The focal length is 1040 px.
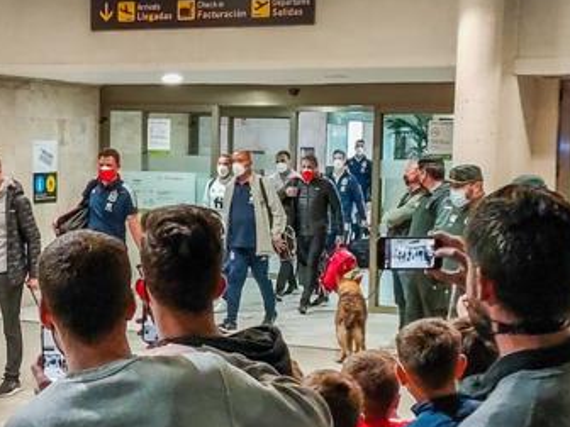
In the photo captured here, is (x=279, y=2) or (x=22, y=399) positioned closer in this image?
(x=22, y=399)

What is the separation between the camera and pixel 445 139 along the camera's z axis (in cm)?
1008

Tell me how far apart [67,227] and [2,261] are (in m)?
1.54

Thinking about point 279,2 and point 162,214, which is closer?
point 162,214

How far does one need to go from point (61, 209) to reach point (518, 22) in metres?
5.45

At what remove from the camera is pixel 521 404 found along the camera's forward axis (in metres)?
1.53

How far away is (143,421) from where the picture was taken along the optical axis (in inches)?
73.4

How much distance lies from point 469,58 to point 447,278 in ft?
16.4

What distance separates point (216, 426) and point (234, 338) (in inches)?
12.0

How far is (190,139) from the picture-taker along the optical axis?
11.5m

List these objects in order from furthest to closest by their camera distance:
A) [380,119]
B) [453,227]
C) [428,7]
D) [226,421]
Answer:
[380,119]
[428,7]
[453,227]
[226,421]

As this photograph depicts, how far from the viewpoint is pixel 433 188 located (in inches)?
283

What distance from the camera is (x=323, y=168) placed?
11695 mm

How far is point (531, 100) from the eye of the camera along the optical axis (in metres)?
7.98

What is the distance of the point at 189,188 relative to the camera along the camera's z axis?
37.4ft

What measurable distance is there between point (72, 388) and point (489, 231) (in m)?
0.80

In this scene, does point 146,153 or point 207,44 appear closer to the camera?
point 207,44

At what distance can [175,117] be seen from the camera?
11510mm

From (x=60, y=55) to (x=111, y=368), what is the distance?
797 cm

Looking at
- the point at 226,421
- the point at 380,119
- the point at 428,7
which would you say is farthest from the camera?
the point at 380,119

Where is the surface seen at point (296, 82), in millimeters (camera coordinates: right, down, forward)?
(111, -1307, 10349)

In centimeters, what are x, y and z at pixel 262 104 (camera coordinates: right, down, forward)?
(-24, -115, 1099)

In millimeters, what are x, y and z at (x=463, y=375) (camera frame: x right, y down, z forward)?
(555, 502, 3195)
